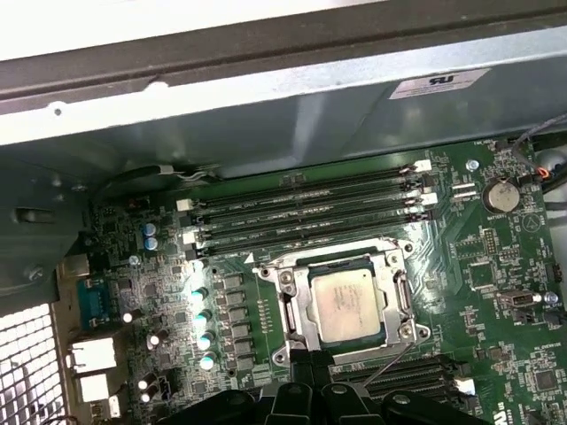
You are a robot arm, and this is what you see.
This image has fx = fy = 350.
Input: Please verify whether the lens is less than 9 cm from the cpu cover near (x=303, y=312).
Output: no
Input: From this vantage point, how far off is the silvery cpu near (x=347, y=303) (centimeters)? Use a full sentence.
Output: In camera coordinates, the silvery cpu near (x=347, y=303) has a depth of 21.8 cm.
Input: Between the silvery cpu near (x=347, y=303) and the cpu cover near (x=303, y=312), what's the distance (centimeters)? Use a full sentence.
Output: The silvery cpu near (x=347, y=303) and the cpu cover near (x=303, y=312) sit about 2.8 cm from each other.
Input: How far does pixel (x=403, y=394) lie from the point of view of this shot (centimeters)? Use a full sentence.
Output: The depth of pixel (x=403, y=394) is 10.5 cm.
Input: What's the distance from my viewpoint to pixel (x=378, y=51) (centimeters)? Use a full sentence.
Output: Judging by eye, pixel (x=378, y=51) is 8.1 cm from the camera.
